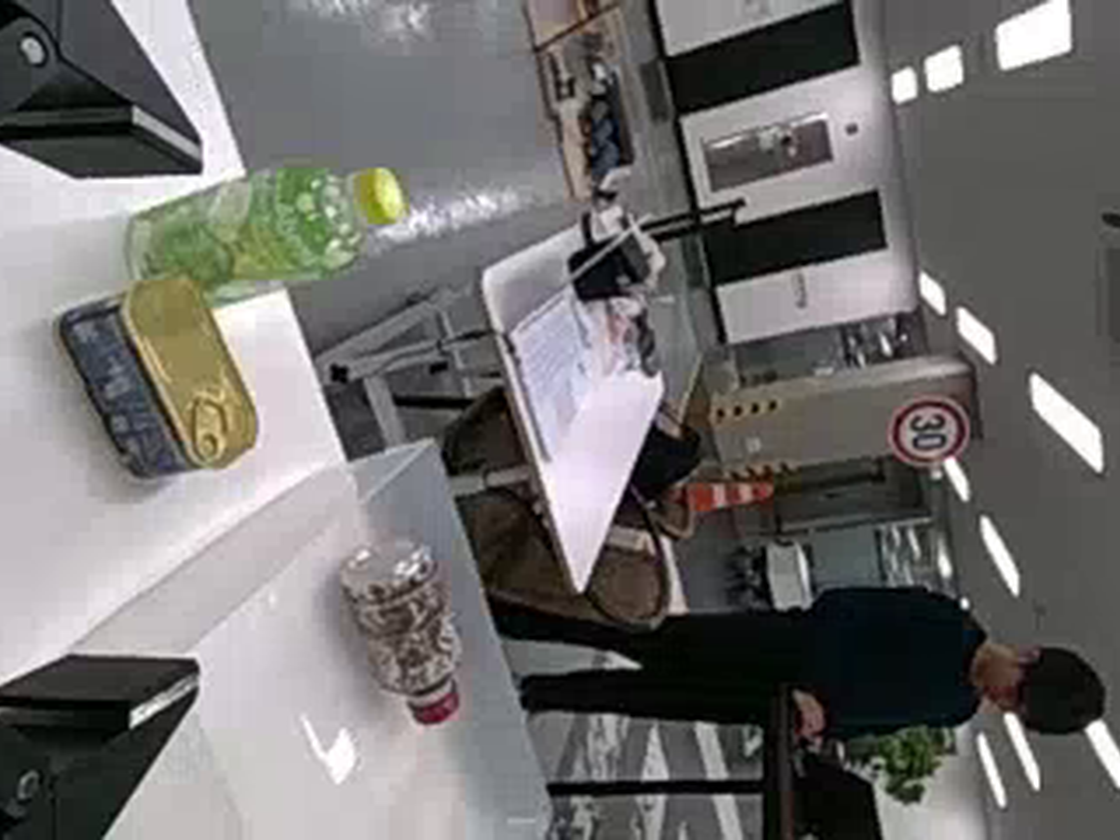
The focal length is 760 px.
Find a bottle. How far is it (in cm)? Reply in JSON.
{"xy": [267, 232], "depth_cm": 38.6}
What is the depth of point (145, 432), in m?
0.374
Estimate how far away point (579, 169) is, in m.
4.673
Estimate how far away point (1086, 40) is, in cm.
357.7
